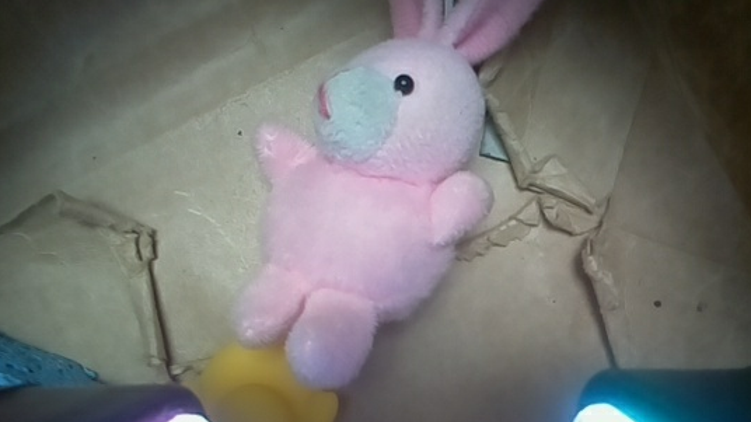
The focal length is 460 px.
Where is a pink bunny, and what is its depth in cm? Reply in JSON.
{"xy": [373, 203], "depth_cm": 9.5}
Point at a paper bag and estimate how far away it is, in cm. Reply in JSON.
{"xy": [513, 373], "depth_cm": 12.1}
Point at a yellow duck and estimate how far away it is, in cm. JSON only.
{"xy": [273, 403], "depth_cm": 10.0}
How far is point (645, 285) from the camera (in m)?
0.12
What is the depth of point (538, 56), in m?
0.12
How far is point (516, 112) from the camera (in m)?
0.12
